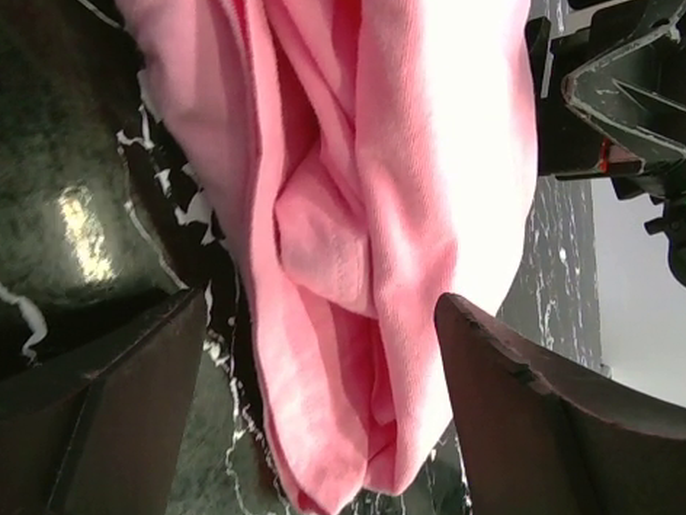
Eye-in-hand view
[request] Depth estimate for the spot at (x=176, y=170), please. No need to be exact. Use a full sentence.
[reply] The camera sees the spot at (x=176, y=170) at a depth of 15 centimeters.
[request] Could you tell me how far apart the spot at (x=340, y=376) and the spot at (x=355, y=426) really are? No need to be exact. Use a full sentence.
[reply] In the real scene, the spot at (x=340, y=376) and the spot at (x=355, y=426) are separated by 2 centimeters, point to point.
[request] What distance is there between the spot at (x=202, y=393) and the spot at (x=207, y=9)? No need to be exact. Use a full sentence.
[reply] The segment joining the spot at (x=202, y=393) and the spot at (x=207, y=9) has a length of 10 centimeters.
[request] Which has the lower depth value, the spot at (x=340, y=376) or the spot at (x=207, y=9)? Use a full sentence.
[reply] Comparing the spot at (x=340, y=376) and the spot at (x=207, y=9), the smaller distance from the camera belongs to the spot at (x=207, y=9).
